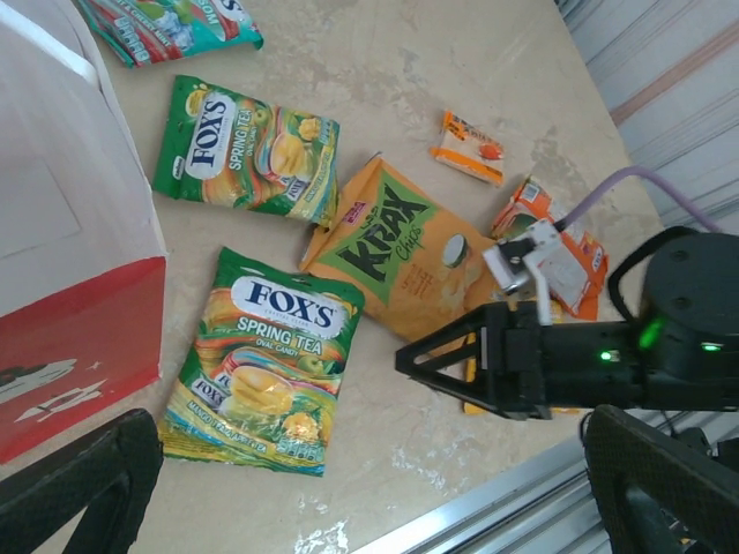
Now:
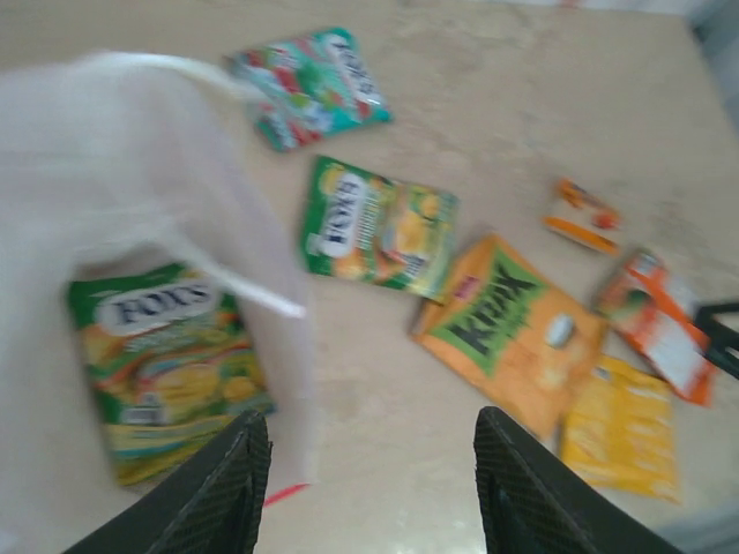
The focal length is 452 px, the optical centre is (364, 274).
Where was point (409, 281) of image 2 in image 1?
[289, 203]
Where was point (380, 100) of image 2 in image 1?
[248, 19]
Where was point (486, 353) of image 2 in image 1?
[380, 278]
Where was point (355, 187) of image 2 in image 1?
[222, 106]
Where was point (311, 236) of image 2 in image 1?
[175, 159]
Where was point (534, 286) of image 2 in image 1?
[425, 208]
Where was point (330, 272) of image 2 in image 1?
[198, 197]
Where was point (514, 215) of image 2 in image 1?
[400, 145]
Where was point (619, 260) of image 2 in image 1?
[506, 189]
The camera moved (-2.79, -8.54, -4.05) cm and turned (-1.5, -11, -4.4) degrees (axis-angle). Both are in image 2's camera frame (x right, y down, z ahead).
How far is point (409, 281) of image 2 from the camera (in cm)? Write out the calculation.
In image 1: (289, 203)
Lens distortion: small
Without the rotation = (289, 203) rotated by (1.5, 11, 4.4) degrees = (382, 190)
Disparity in y = 190 − 281 = -91 px
Pixels from centre = 190 − 274 = -84 px
Depth = (focal length × move down − pixels from centre × move ahead) / disparity = (452 × (-8.54) − (-84) × (-4.05)) / (-91) = (-3860.08 − 340.2) / (-91) = -4200.28 / (-91) = 46.2 cm
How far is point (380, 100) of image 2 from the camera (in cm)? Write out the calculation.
In image 1: (248, 19)
Lens distortion: small
Without the rotation = (248, 19) rotated by (1.5, 11, 4.4) degrees = (356, 5)
Disparity in y = 5 − 100 = -95 px
Pixels from centre = 5 − 274 = -269 px
Depth = (focal length × move down − pixels from centre × move ahead) / disparity = (452 × (-8.54) − (-269) × (-4.05)) / (-95) = (-3860.08 − 1089.45) / (-95) = -4949.53 / (-95) = 52.1 cm
